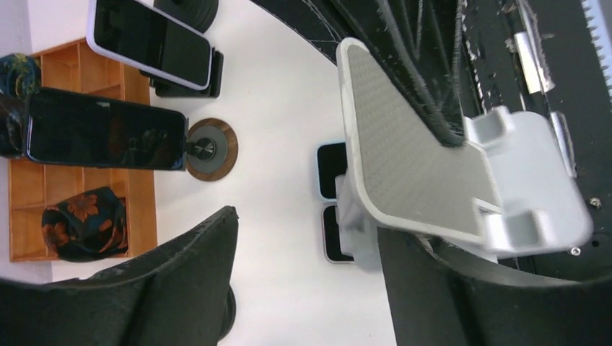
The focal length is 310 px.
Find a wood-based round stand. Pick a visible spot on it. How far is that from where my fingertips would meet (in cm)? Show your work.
Where the fingertips would meet: pixel (306, 213), depth ≈ 14.9 cm
Wood-based round stand: pixel (211, 135), depth ≈ 44.9 cm
Ahead = object depth - fingertip depth = 44.9 - 14.9 = 30.0 cm
Right of the fingertips ≈ -14.2 cm
Down from the fingertips ≈ -7.5 cm
Straight-line distance = √(ahead² + right² + down²) = √(30.0² + (-14.2)² + (-7.5)²) = 34.0 cm
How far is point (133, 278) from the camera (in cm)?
6.8
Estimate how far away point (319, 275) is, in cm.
40.0
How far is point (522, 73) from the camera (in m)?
0.340
